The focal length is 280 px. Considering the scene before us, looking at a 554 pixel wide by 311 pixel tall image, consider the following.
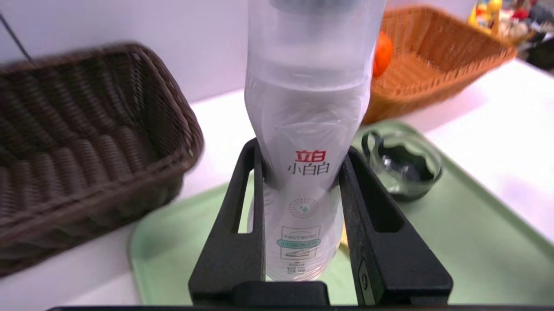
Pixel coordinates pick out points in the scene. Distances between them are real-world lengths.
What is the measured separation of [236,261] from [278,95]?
6.7 centimetres

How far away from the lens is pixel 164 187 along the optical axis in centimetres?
22.9

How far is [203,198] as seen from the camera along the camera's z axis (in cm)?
31.0

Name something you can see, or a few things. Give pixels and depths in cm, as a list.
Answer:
- dark brown basket (86, 142): 33.8 cm
- slim white bottle (309, 129): 12.4 cm

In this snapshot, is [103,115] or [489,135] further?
[489,135]

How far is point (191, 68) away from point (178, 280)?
26.2 cm

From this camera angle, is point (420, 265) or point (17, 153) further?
point (17, 153)

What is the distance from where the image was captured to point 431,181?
0.294m

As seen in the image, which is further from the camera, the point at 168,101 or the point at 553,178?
the point at 553,178

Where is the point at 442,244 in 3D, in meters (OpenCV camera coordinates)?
(0.179, 0.094, 0.298)

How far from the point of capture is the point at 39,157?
0.320 metres

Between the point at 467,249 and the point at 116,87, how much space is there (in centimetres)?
43.2

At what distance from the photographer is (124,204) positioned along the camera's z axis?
0.738 feet

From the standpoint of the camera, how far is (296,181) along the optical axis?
0.462 feet

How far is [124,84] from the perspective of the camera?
324 mm

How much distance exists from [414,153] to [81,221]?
1.124 ft

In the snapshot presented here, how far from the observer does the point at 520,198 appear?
1.145 ft

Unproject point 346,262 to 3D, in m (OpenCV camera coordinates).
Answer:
(0.070, 0.106, 0.278)
